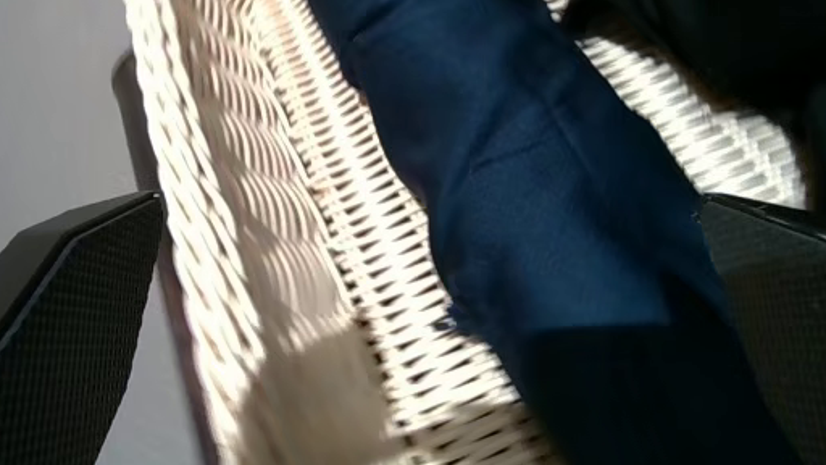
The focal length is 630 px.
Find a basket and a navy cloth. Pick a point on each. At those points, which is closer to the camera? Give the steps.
Basket: pixel (360, 418), depth ≈ 16.7 cm
Navy cloth: pixel (568, 246), depth ≈ 14.4 cm
Depths: 14.4 < 16.7
Answer: navy cloth
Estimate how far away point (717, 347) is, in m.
0.130
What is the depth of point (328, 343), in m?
0.178
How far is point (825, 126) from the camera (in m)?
0.169
